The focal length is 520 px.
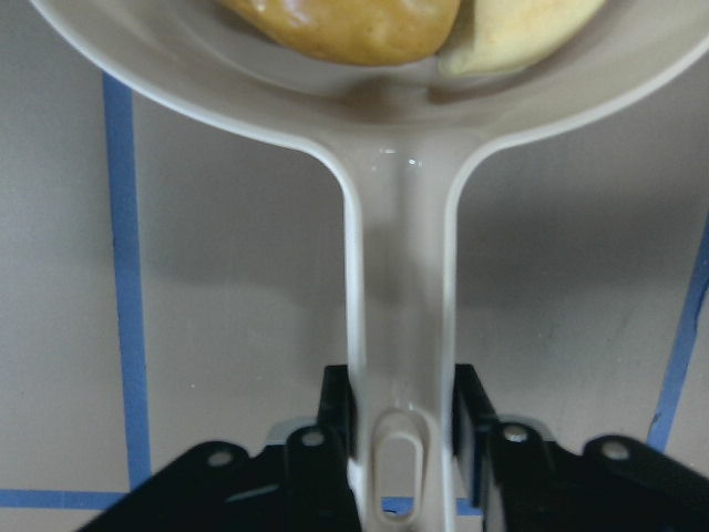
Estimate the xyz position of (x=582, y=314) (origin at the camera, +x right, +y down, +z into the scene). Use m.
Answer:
(0.093, 0.021, 0.222)

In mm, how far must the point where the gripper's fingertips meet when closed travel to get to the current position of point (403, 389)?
10

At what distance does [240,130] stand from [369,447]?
9.5 centimetres

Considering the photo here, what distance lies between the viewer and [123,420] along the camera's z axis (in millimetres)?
222

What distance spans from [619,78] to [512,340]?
118 millimetres

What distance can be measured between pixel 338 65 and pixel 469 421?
12.3 cm

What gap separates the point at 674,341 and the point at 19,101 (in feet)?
0.92

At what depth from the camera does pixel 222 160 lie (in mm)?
193

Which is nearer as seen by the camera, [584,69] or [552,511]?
[552,511]

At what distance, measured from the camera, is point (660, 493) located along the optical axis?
9.1 cm

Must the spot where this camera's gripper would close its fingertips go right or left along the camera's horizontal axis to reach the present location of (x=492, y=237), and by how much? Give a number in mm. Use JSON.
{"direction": "right", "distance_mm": 40}

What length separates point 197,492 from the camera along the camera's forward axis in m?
0.09

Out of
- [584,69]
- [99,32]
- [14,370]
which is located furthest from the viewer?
[14,370]

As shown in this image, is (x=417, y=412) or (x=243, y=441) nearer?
(x=417, y=412)

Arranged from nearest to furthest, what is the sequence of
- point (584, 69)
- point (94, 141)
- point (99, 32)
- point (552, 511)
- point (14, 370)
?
point (552, 511), point (99, 32), point (584, 69), point (94, 141), point (14, 370)

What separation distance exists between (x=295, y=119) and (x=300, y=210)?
49 mm

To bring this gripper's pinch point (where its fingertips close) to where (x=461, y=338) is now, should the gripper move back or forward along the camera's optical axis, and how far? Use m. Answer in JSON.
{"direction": "forward", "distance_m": 0.062}

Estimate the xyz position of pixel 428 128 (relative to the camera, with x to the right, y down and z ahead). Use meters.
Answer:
(0.019, -0.040, 0.152)

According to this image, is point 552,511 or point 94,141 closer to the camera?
point 552,511

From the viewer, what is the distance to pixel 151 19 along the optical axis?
157 millimetres

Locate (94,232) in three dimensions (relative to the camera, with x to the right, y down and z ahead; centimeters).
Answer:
(-10.3, -1.2, 19.8)

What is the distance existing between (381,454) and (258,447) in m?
0.10

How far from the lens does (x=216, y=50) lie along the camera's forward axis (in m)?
0.17

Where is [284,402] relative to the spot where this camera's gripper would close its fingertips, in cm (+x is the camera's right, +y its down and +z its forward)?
(-4.6, 2.1, 6.5)

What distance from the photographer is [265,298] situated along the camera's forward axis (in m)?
0.21

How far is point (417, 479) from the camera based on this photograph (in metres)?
0.15

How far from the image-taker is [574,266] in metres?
0.21
